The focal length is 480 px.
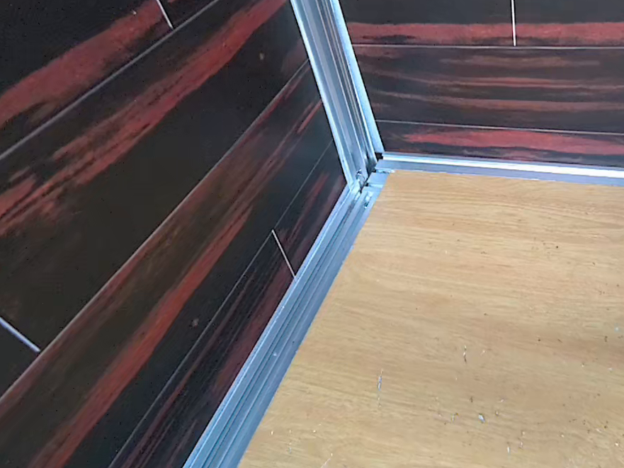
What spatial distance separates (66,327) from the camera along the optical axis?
399mm

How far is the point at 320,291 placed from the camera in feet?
1.794

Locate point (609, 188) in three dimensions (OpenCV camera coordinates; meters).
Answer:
(0.353, -0.051, 0.500)

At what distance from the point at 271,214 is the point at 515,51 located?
32.6 centimetres

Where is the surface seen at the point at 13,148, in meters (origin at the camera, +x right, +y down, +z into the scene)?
(-0.174, -0.050, 0.355)

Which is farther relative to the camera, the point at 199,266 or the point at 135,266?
the point at 199,266

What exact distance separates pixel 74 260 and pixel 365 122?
394 millimetres

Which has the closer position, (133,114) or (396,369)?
(133,114)

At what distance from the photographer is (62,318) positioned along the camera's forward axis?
0.396m

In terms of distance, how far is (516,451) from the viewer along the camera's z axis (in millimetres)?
362

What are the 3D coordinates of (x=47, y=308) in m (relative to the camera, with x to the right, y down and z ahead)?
(-0.170, 0.047, 0.385)

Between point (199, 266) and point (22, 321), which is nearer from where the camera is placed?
point (22, 321)

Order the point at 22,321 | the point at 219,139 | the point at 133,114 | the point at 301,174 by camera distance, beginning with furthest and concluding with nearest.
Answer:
the point at 301,174 > the point at 219,139 > the point at 133,114 > the point at 22,321

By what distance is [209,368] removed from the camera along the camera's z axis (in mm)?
523

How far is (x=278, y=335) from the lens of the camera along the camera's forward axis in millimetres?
541

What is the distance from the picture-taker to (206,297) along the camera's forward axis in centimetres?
50.5

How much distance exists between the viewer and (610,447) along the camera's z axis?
33.4 centimetres

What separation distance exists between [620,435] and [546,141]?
1.136 ft

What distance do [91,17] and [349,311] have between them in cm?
31.6

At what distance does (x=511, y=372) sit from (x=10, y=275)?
37.4cm

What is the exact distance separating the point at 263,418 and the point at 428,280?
8.02 inches

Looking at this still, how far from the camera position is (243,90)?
508 mm

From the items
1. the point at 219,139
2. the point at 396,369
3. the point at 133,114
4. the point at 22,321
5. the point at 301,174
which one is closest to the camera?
the point at 22,321
